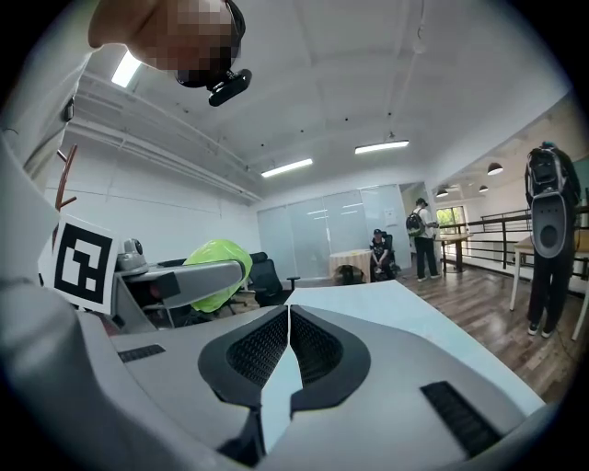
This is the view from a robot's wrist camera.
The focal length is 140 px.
The extra depth of point column 296, row 157 over point column 242, row 130 is 1.05 m.
distance from point column 296, row 157 to point column 184, row 200 is roughly 2.92 m
The camera depth at point column 192, row 176 is 2.24 m.
Judging by eye, point column 278, row 120 is 2.33 m from the camera.
The camera is separated from point column 177, row 141 by 1.94 m.
Of point column 337, row 242 and point column 184, row 200, the more distant from the viewpoint is point column 337, row 242.
